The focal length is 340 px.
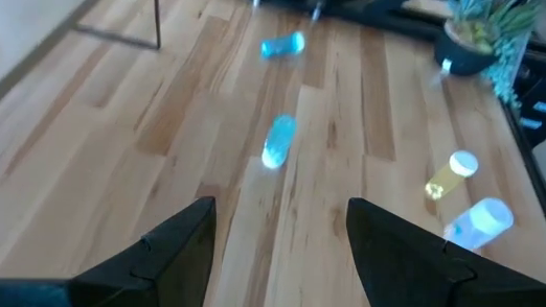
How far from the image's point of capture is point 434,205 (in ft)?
1.284

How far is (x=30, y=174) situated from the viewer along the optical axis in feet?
1.034

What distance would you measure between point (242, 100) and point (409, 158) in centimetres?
22.3

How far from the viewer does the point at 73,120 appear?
0.365m

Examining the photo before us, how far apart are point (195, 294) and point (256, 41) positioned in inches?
19.28

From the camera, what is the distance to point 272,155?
1.210 feet

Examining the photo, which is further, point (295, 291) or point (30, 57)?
point (295, 291)

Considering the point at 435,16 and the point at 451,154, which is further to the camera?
the point at 435,16

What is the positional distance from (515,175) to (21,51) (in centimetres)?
54.0

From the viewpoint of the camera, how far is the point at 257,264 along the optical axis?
1.009 ft

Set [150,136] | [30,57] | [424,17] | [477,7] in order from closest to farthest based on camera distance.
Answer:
[30,57]
[150,136]
[477,7]
[424,17]

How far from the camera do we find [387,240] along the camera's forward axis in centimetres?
8.2

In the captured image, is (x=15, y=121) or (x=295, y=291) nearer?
(x=295, y=291)

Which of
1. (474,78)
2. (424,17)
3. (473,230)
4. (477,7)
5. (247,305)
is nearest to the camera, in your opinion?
(247,305)

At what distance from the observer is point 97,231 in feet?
0.970

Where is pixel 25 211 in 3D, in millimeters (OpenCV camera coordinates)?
(-223, 52, 293)

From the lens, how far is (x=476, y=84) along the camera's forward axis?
1.840 feet

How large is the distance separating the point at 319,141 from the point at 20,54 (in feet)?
1.005

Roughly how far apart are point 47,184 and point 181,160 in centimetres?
12.9

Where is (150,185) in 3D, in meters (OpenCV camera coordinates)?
(-0.124, 0.032, 0.335)

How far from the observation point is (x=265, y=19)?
565 millimetres

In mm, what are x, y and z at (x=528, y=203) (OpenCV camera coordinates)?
(310, 60, 422)

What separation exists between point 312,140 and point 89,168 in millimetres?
250
